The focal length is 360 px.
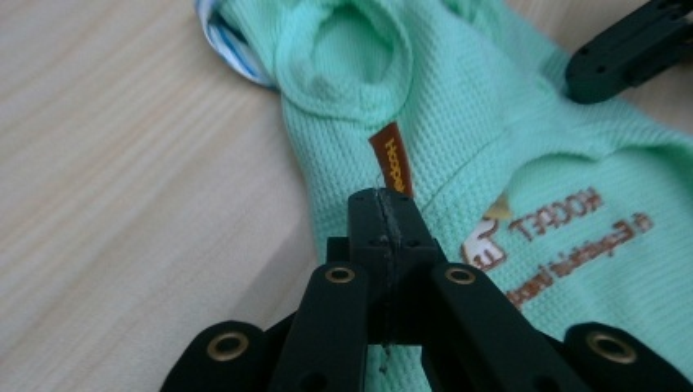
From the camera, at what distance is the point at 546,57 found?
177mm

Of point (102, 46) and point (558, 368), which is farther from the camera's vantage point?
point (102, 46)

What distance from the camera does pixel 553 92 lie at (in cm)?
16.8

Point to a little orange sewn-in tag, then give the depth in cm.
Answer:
[393,159], 12.0 cm

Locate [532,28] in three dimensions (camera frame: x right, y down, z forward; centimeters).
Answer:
(9.7, -8.8, 18.4)

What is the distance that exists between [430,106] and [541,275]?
0.249 ft

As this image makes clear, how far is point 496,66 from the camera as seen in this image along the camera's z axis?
14.8cm

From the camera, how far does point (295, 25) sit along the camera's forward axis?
15.8cm

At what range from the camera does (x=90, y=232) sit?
0.12 metres

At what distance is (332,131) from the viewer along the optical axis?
127 millimetres

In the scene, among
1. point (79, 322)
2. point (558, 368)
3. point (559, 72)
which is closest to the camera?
point (558, 368)

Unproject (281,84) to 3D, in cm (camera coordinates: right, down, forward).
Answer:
(-2.7, -4.6, 14.7)

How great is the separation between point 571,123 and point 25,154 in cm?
22.5

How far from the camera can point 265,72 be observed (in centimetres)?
15.2

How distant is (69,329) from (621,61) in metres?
0.23

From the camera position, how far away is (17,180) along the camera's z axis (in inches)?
4.97

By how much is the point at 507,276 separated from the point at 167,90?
156 millimetres

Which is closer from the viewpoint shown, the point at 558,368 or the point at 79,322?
the point at 558,368
